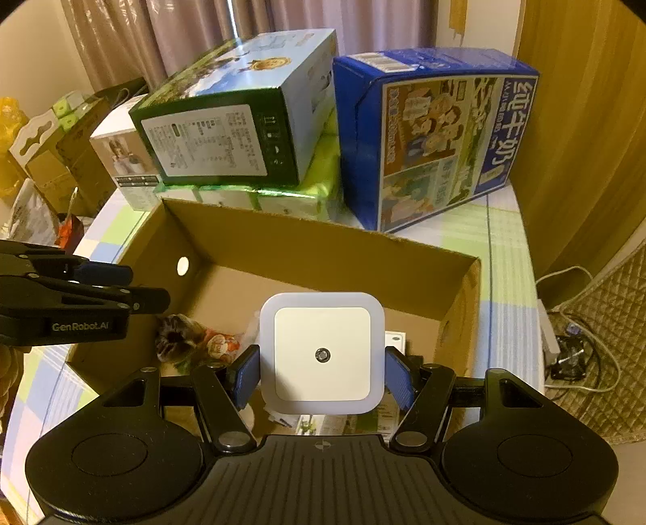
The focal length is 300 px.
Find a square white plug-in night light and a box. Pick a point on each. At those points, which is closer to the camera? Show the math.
Square white plug-in night light: pixel (321, 341), depth: about 13.5 cm
Box: pixel (431, 124), depth: about 27.8 cm
Comparison: 13.5 < 27.8
Answer: square white plug-in night light
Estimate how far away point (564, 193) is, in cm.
45.4
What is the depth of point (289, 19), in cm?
85.4
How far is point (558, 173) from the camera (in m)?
0.42
